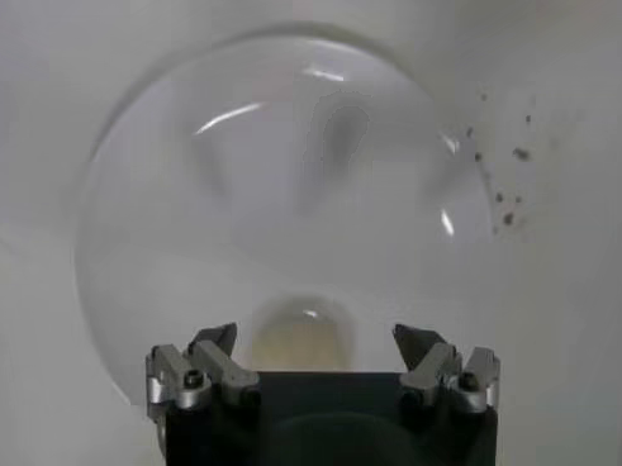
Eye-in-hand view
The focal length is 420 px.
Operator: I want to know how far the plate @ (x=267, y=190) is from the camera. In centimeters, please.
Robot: Approx. 30.9 cm
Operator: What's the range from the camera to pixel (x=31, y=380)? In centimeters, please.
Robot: Approx. 29.6 cm
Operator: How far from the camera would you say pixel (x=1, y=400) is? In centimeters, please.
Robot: Approx. 29.4 cm
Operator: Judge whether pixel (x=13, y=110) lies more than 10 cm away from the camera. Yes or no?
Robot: Yes
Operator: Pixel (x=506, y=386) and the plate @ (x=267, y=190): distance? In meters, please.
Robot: Approx. 0.263 m
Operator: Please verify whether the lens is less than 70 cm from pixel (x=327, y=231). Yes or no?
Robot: Yes
